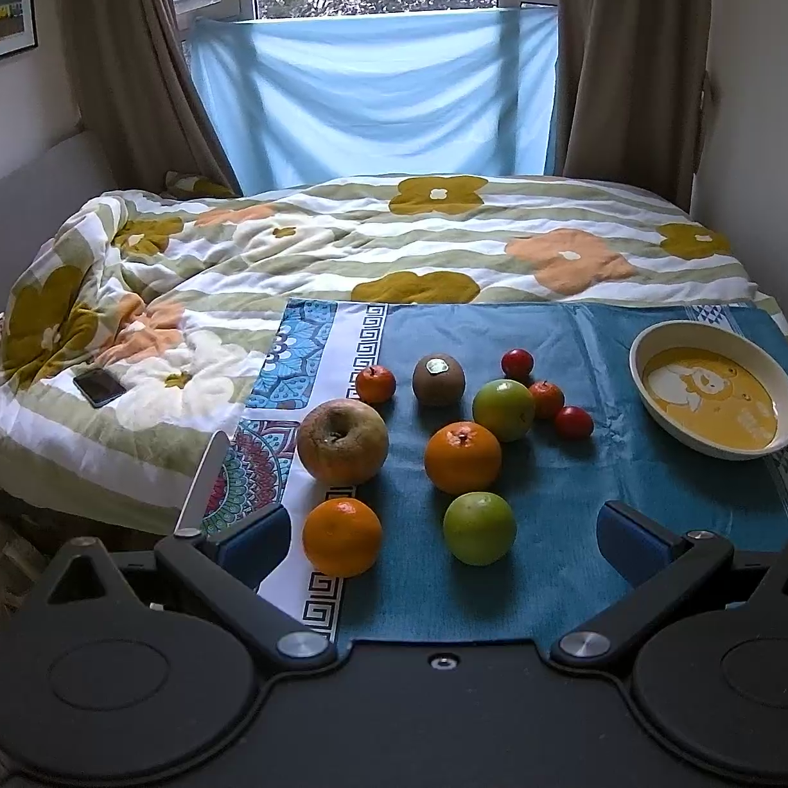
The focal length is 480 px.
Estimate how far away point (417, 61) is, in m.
1.365
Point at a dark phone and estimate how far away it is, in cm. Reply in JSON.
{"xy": [97, 383], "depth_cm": 77.3}
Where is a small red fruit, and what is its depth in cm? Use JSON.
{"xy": [575, 424], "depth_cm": 41.7}
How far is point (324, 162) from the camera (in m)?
1.599
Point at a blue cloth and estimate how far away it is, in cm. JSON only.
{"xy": [315, 99], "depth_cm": 143.2}
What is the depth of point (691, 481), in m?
0.386
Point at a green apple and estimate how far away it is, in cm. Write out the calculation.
Position in the image: (478, 525)
Edge pixels: (442, 528), (516, 528)
Apparent size = 516 - 442 = 74 px
Actual size ~ 5.2 cm
Distance from the camera = focal length * actual size / apparent size = 480 * 5.2 / 74 = 33.7 cm
